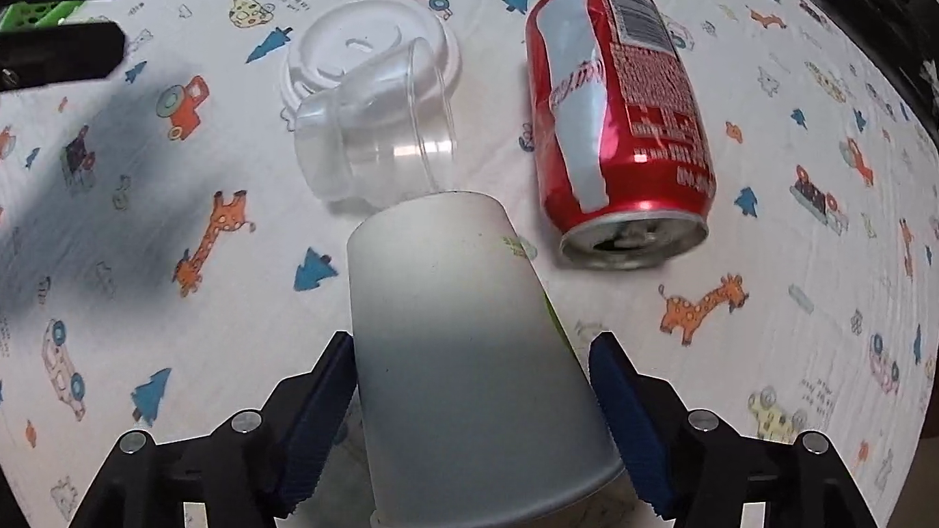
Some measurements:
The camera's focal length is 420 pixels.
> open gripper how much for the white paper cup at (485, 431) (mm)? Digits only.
54
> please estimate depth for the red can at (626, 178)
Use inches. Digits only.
4.6
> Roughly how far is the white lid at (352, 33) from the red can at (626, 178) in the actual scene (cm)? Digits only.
14.9
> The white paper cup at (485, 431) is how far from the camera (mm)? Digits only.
81
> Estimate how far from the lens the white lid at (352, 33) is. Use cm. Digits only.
18.5
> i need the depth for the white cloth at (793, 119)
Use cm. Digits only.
21.7
